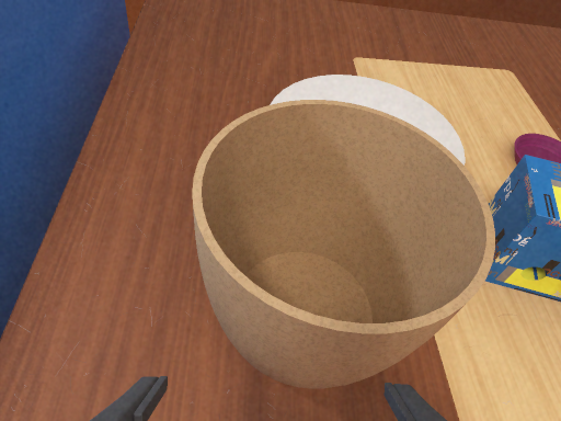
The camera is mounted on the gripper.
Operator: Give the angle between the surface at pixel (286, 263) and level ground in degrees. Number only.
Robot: 0
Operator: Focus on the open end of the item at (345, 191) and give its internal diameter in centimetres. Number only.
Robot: 16
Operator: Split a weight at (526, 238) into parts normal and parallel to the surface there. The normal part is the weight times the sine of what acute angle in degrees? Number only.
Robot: 0
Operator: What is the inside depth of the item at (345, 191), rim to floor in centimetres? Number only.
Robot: 15
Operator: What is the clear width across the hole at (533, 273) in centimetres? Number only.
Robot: 2
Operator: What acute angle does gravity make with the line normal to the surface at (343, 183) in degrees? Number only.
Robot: 82
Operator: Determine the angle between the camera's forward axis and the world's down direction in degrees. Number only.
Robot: 41
